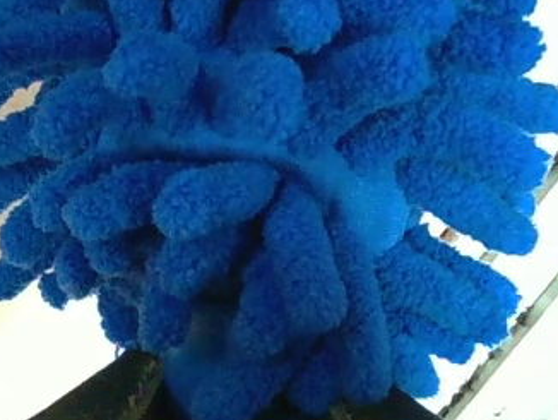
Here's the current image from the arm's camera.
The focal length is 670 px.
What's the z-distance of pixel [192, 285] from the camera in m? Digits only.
0.097
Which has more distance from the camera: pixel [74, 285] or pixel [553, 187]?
pixel [553, 187]
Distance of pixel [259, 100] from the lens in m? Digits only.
0.092
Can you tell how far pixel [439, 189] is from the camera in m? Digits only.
0.107
